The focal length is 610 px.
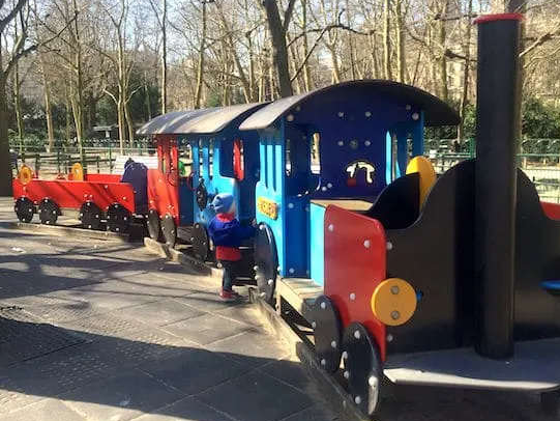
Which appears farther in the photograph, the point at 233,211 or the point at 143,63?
the point at 143,63

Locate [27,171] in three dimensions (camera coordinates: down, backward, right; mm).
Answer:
(-854, -13102, -5558)

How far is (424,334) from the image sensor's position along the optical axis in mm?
3675

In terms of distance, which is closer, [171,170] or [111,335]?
[111,335]

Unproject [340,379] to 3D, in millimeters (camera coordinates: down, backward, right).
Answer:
(1269, -4596, 451)

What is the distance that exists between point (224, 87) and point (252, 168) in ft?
110

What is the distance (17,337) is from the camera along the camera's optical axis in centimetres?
553

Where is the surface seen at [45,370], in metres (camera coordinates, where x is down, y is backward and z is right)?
(1.30, -4.85, -1.91)

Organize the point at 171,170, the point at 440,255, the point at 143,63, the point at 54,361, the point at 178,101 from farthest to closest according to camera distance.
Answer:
the point at 178,101
the point at 143,63
the point at 171,170
the point at 54,361
the point at 440,255

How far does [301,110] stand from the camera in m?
5.91

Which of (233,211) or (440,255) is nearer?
(440,255)

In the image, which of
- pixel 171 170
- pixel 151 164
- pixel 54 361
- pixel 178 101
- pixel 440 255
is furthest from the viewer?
pixel 178 101

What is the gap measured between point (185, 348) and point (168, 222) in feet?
16.0

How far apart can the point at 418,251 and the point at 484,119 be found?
85 centimetres

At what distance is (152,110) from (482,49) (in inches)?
2278

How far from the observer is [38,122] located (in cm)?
6177

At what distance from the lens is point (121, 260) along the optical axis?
9513 millimetres

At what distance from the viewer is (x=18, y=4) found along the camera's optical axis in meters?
15.3

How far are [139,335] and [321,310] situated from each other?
223 cm

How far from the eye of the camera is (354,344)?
12.6ft

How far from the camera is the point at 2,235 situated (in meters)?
11.9

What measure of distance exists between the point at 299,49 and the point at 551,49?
14.4 metres

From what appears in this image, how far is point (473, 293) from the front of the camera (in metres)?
3.74
